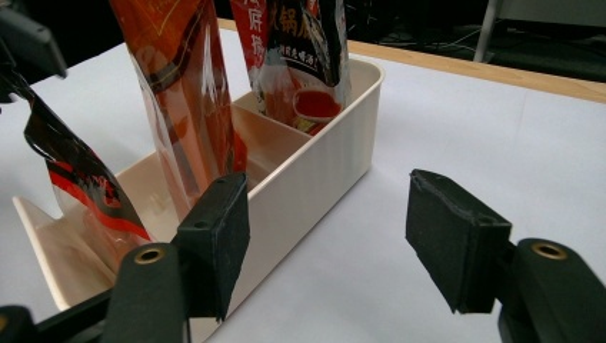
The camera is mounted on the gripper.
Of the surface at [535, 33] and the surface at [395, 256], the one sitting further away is the surface at [535, 33].
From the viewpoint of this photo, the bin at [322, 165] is 20.2 cm away.
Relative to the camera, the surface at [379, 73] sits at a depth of 22.7 cm.
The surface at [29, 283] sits 24.9 cm from the camera.
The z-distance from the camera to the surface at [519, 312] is 6.2 cm.
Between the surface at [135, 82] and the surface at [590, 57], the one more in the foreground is the surface at [135, 82].
